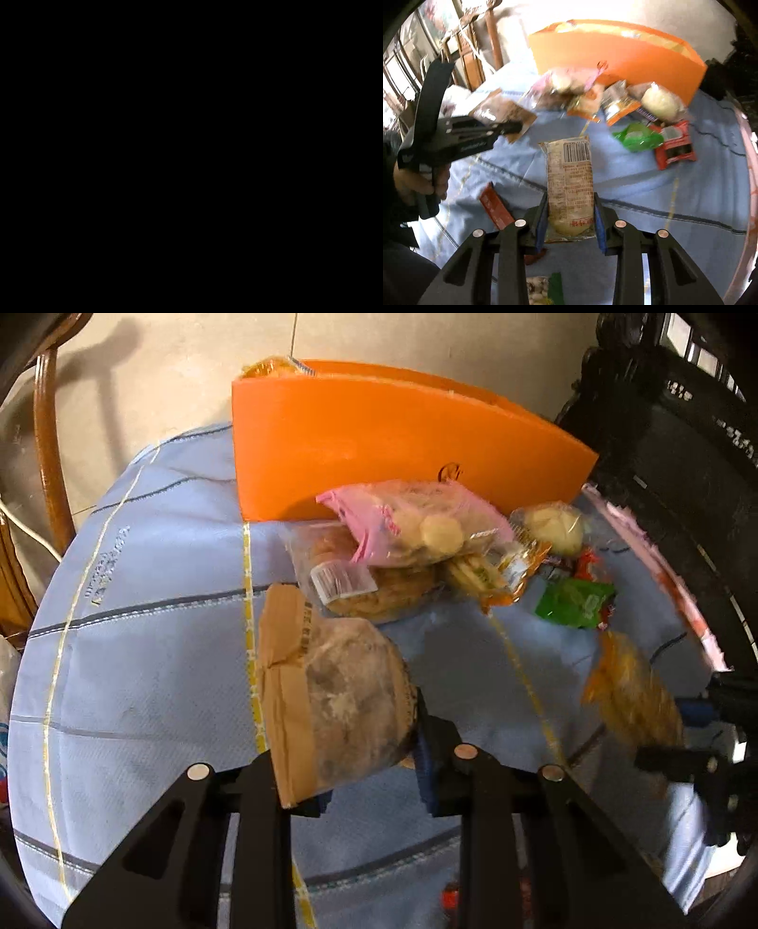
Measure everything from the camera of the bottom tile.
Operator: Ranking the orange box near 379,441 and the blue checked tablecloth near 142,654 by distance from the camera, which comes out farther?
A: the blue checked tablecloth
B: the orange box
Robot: B
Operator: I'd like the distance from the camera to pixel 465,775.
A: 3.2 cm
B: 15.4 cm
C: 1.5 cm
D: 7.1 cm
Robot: D
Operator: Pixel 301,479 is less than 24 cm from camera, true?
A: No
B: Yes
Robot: B
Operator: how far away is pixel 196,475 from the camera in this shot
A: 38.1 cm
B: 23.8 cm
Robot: B
